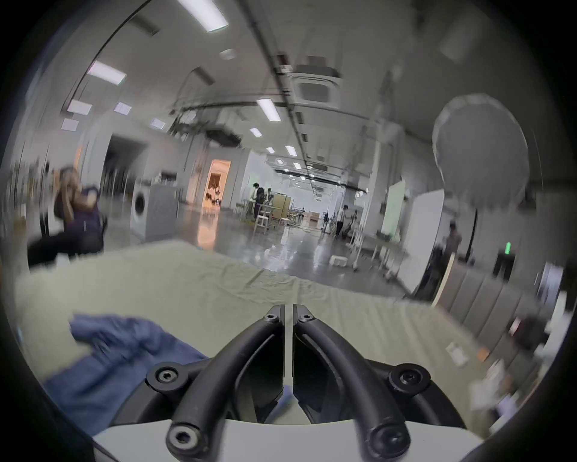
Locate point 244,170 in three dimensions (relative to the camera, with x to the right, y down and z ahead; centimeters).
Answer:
(-184.4, -254.7, 675.8)

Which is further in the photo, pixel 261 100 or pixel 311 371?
pixel 261 100

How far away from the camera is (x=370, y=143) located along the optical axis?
6047mm

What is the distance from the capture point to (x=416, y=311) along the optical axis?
783 mm

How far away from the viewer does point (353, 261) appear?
404.9cm

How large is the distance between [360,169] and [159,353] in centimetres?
800.3

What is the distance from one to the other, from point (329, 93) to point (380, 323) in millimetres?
3686

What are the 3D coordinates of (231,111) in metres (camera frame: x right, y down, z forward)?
(-2.249, -4.722, 5.434)

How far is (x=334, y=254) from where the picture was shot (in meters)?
4.244

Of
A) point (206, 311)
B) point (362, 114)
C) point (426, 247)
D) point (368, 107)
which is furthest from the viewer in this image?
point (362, 114)

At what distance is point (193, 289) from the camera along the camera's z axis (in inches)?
22.71

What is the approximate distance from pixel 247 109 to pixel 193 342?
7.038m

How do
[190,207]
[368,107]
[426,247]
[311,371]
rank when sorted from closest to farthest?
1. [311,371]
2. [426,247]
3. [368,107]
4. [190,207]

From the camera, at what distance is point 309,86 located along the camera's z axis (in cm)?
248.5

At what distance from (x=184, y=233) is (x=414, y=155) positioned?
8335mm

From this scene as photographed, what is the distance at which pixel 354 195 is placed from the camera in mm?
7032

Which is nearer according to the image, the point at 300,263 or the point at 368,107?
the point at 300,263

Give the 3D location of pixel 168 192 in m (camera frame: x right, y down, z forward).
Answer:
(-1.747, -0.574, 2.045)

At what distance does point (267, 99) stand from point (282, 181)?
4330 millimetres

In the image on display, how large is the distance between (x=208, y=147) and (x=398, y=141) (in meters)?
8.134

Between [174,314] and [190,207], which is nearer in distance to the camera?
[174,314]

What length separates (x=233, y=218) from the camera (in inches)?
234.78

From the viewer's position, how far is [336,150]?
721.5 centimetres
